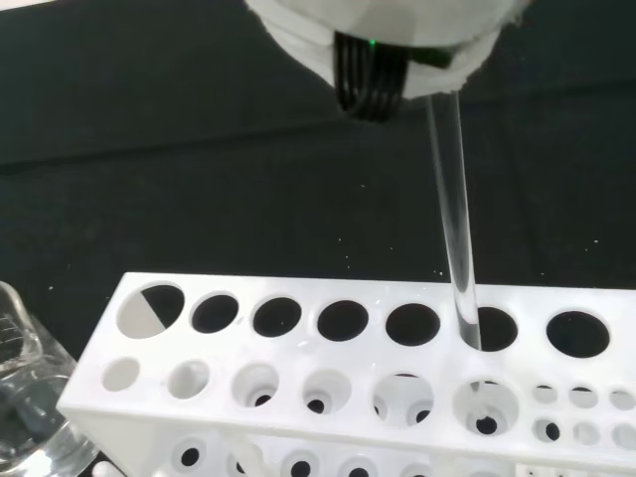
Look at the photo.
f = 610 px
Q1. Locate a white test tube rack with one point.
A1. (x=328, y=383)

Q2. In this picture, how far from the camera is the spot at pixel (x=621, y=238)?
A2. ~14.3 inches.

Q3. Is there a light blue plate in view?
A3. No.

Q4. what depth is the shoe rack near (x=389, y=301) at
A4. Not found.

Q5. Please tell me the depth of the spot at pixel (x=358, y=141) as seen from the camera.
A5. ~18.5 inches.

